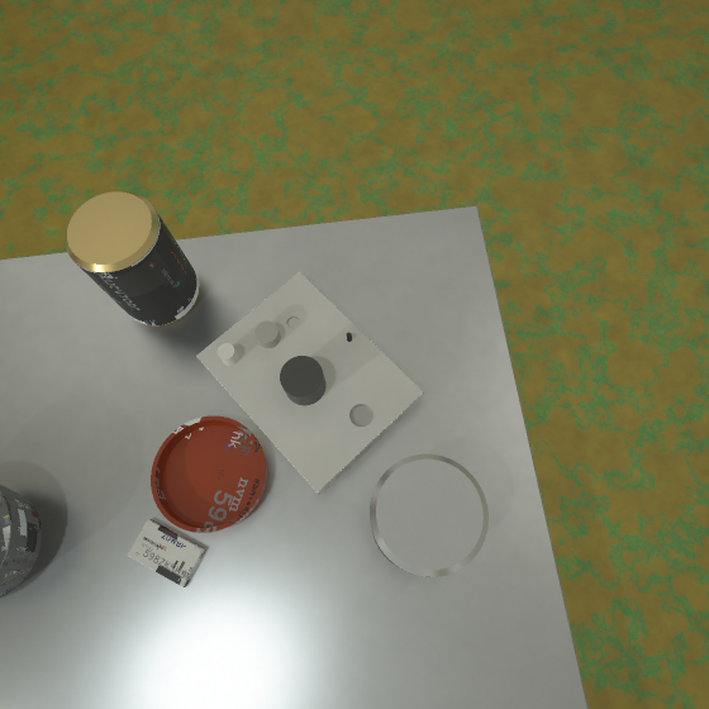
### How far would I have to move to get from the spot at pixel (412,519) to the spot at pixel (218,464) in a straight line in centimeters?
19.4

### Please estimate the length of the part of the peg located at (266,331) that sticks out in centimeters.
1.3

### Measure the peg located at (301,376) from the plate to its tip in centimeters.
2.6

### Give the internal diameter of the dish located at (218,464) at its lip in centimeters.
8.7

